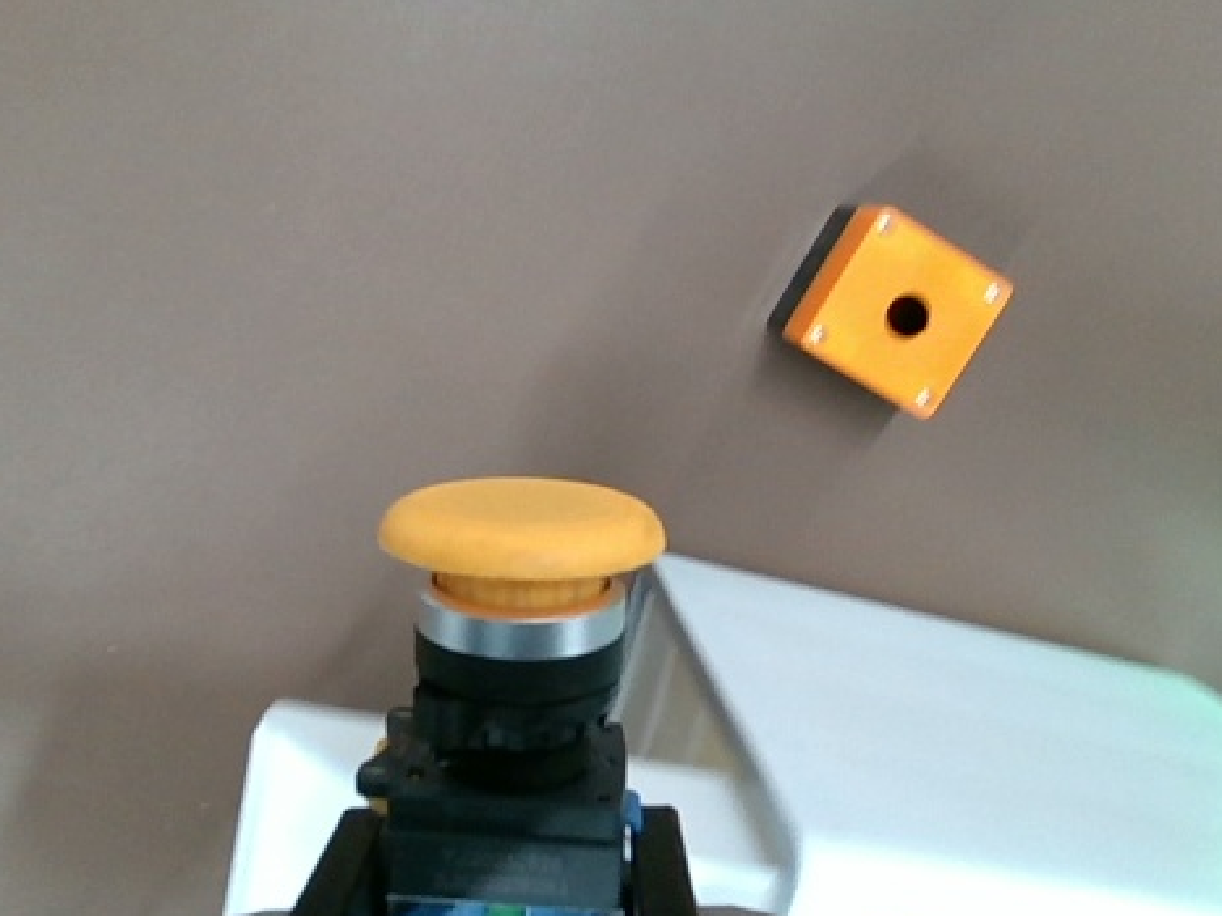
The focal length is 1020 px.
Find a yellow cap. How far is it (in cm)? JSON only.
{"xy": [514, 524], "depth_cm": 13.9}
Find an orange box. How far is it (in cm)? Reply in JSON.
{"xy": [898, 312], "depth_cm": 48.4}
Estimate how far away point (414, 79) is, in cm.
48.6
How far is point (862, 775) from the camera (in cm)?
34.7
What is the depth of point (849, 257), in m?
0.472
